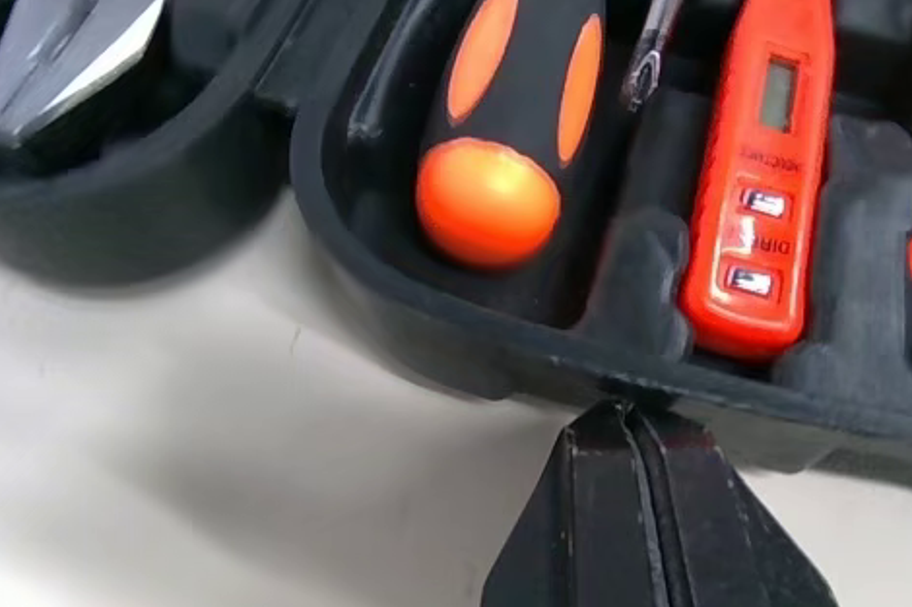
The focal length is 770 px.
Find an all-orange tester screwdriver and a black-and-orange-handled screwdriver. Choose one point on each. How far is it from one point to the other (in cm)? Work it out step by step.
All-orange tester screwdriver: at (744, 289), depth ≈ 10.4 cm
Black-and-orange-handled screwdriver: at (515, 103), depth ≈ 11.0 cm
Difference across the image ≈ 4.2 cm
Depth difference = 11.0 − 10.4 = 0.6 cm
Straight-line distance = √(difference across the image² + depth difference²) = √(4.2² + 0.6²) = 4.2 cm
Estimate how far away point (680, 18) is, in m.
0.130
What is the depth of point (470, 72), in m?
0.113
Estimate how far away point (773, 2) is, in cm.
12.7
